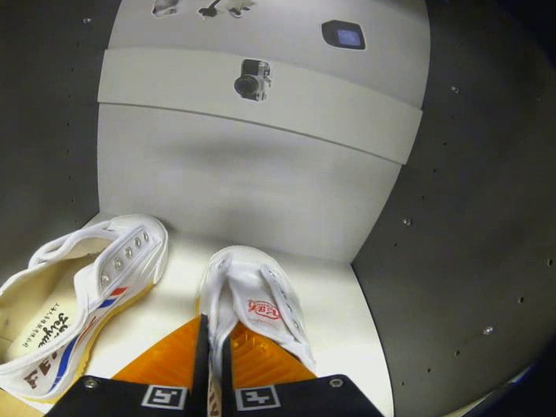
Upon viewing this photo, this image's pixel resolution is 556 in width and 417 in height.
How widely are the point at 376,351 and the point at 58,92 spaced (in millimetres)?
411

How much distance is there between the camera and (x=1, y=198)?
0.110m

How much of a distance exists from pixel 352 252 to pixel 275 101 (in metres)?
0.233

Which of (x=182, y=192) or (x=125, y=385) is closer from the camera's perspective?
(x=125, y=385)

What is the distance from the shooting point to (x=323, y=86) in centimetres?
23.1

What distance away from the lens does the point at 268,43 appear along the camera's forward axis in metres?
0.209

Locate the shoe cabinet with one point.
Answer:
(1,154)

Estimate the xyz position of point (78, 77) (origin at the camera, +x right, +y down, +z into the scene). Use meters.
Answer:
(-0.180, -0.152, 0.162)

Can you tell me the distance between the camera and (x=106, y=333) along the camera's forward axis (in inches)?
5.83

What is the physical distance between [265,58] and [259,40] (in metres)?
0.024

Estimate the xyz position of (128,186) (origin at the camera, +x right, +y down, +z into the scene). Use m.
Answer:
(-0.175, -0.031, 0.268)

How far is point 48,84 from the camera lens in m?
0.127

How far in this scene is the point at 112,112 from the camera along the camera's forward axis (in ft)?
0.723

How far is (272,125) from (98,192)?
0.233m

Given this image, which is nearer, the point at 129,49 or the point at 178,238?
the point at 129,49

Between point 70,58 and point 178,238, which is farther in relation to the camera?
point 178,238

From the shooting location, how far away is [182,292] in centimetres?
22.2

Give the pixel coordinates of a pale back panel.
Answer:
[248, 178]

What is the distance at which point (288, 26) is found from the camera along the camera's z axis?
0.202 meters
